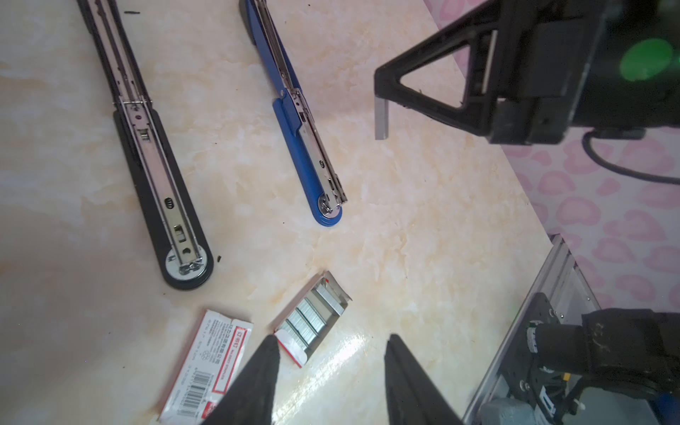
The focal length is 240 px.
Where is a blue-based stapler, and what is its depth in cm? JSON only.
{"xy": [324, 192], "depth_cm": 26.0}
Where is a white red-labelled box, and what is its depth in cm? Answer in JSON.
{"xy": [209, 370], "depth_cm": 17.6}
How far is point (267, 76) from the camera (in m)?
0.292
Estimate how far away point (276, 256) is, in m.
0.235
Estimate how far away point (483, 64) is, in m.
0.134
